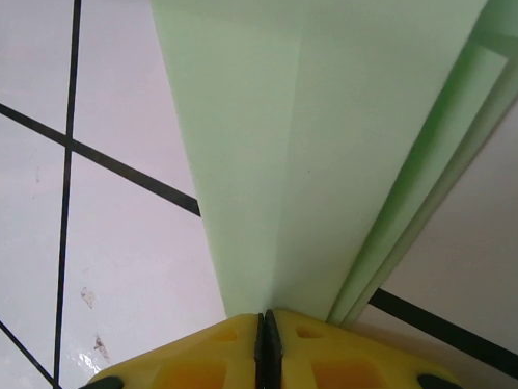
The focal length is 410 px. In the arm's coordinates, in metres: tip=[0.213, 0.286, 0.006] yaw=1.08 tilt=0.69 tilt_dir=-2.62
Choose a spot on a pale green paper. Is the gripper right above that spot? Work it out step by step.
Pale green paper: at (480, 67)
Spot straight below the gripper: (274, 332)
Offset right in the image ≈ 0.040 m
Offset up in the image ≈ 0.054 m
Image right, in the arm's axes = (cos(yaw), sin(yaw)) = (cos(1.08), sin(1.08)) = (0.471, 0.882)
Image up, in the arm's axes = (-sin(yaw), cos(yaw)) = (-0.882, 0.471)
Move = offset right * image right + offset up * image up = 0.040 * (0.471, 0.882) + 0.054 * (-0.882, 0.471) = (-0.029, 0.061) m
Goal = tip + move = (0.213, 0.286) + (-0.029, 0.061) = (0.184, 0.347) m
Distance to move = sqrt((-0.029)^2 + 0.061^2) = 0.068 m
Lined up (within 0.02 m)? 0.068 >= 0.02, so no
